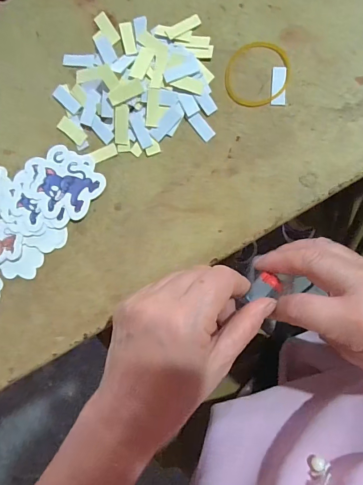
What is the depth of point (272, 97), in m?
0.260
